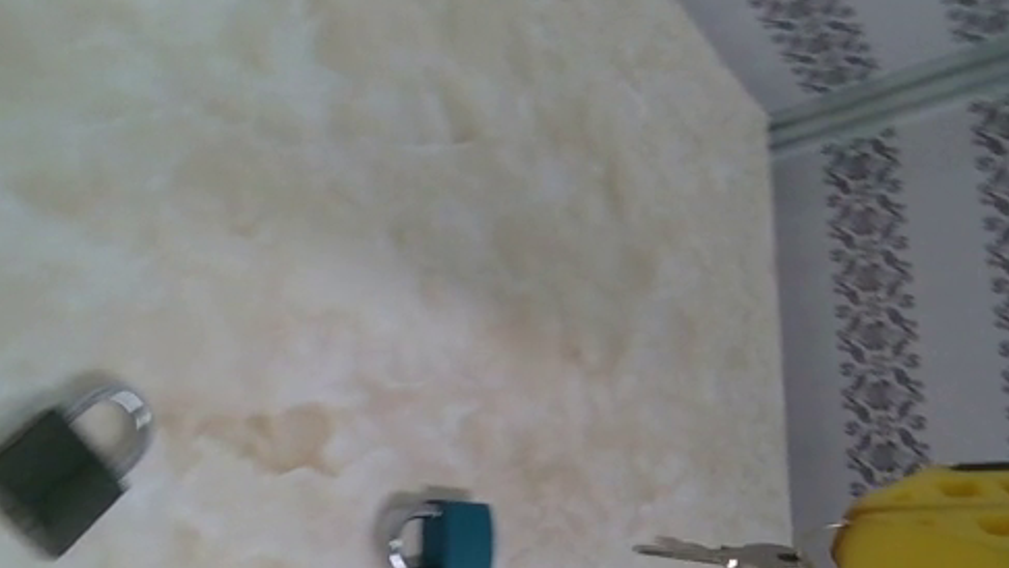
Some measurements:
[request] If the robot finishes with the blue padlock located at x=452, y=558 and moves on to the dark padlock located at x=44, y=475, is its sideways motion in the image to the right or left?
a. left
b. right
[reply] a
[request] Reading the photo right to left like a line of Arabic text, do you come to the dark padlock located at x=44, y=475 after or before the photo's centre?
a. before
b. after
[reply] b
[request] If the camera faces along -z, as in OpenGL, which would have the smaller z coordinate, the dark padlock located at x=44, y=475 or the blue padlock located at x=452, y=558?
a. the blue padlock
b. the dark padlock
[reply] a
